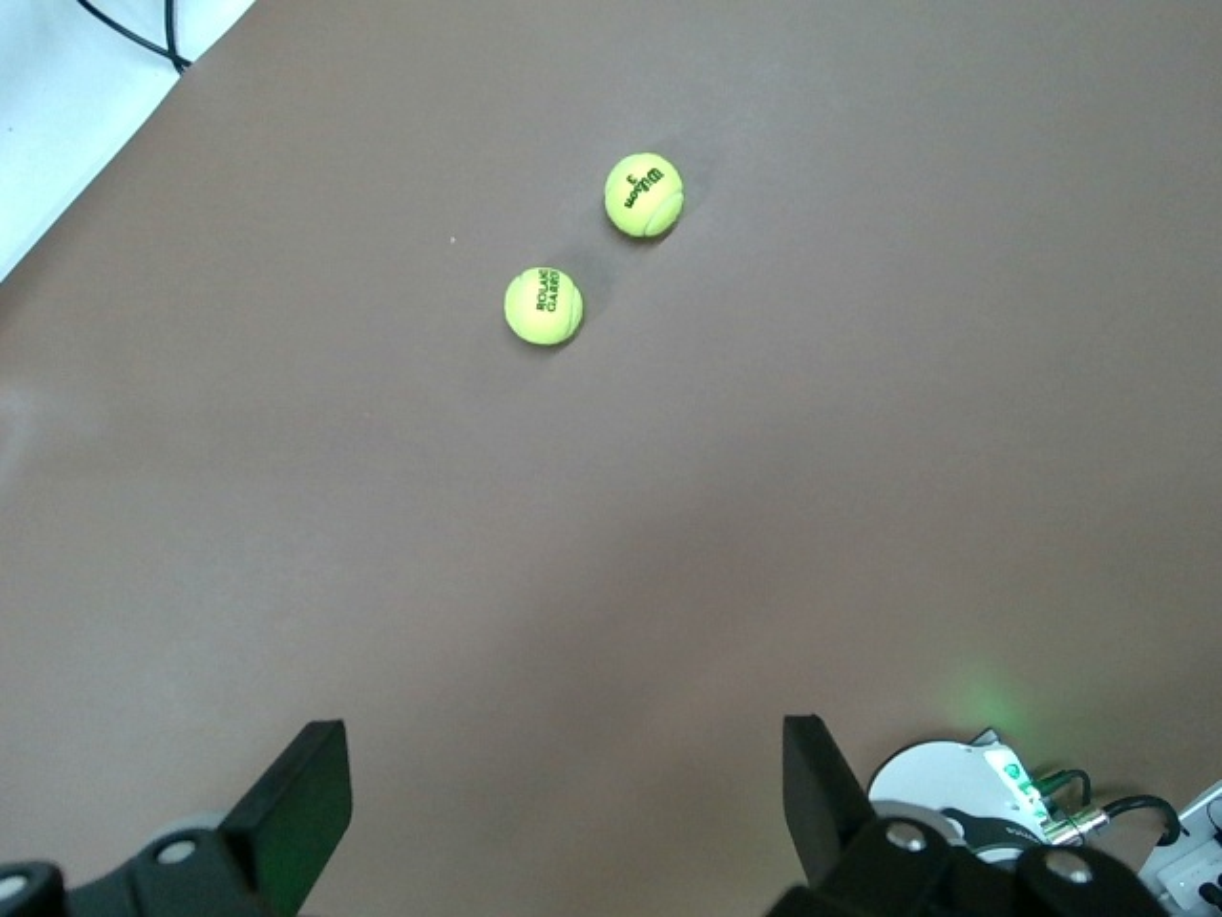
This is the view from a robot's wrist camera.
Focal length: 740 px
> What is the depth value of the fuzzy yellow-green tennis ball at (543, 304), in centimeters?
about 62.9 cm
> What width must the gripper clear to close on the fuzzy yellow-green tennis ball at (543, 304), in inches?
about 2.7 in
